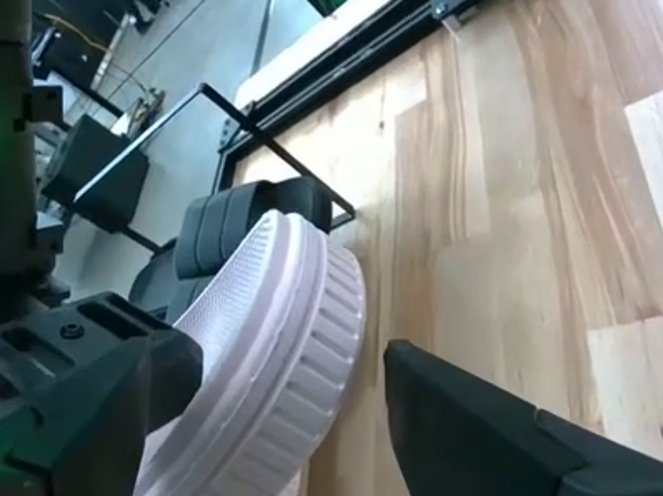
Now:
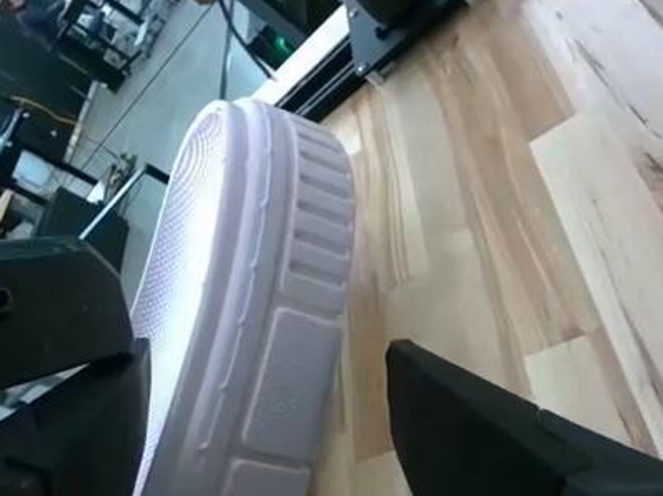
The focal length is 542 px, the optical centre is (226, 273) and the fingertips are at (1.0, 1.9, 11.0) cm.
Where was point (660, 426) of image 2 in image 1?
out of view
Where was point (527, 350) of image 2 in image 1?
[592, 325]
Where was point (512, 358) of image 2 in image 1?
[574, 332]
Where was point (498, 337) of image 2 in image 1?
[561, 308]
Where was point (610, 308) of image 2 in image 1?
out of view
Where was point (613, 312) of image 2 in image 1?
out of view
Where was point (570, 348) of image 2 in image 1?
[644, 328]
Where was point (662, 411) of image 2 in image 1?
out of view
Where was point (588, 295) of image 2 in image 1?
out of view
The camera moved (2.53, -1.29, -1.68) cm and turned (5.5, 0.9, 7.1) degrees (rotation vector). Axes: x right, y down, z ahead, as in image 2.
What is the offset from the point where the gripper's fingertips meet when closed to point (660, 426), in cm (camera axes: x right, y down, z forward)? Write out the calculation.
Same point in image 1: out of view, so can't triangulate
Depth ≈ 24.3 cm
Right of the camera ≈ 19.8 cm
Down from the camera ≈ 7.0 cm
From the fingertips = (right, down, depth) − fingertips = (19.8, 7.0, 24.3) − (1.0, 1.9, 11.0) = (18.8, 5.1, 13.3) cm
Between the fingers? no
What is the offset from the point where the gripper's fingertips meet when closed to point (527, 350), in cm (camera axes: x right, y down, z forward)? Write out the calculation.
Same point in image 1: (592, 325)
Lens distortion: small
Corrected for the turn = (592, 325) rotated by (-5.5, -0.9, -7.1) degrees = (590, 332)
Disparity in x = 590 − 527 = 63 px
Pixels from centre = 590 − 226 = 364 px
Depth = (focal length × move right − pixels from centre × move ahead) ÷ disparity = (542 × 2.53 − 364 × (-1.68)) ÷ 63 = (1371.26 − (-611.52)) ÷ 63 = 1982.78 ÷ 63 = 31.5 cm
Right of the camera ≈ 17.7 cm
Down from the camera ≈ 4.5 cm
From the fingertips = (right, down, depth) − fingertips = (17.7, 4.5, 31.5) − (1.0, 1.9, 11.0) = (16.7, 2.6, 20.5) cm
Between the fingers? no
